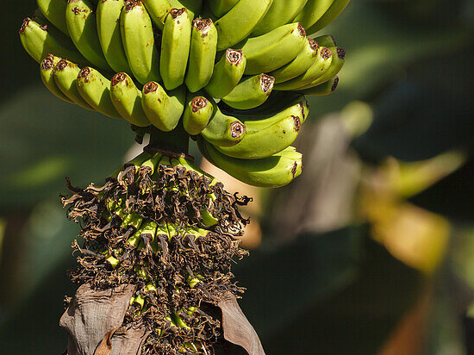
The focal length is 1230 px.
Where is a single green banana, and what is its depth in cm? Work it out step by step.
Pixel: (258, 166)
Edge pixels: (202, 154), (301, 171)
Apparent span = sqrt((301 - 202)^2 + (171 - 154)^2) = 100 px
Real span ≈ 10.0 cm
Distance = focal length * real span / apparent span = 1230 * 10.0 / 100 = 123.0 cm
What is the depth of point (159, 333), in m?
1.174
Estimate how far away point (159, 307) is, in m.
1.175
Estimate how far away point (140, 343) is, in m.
1.160
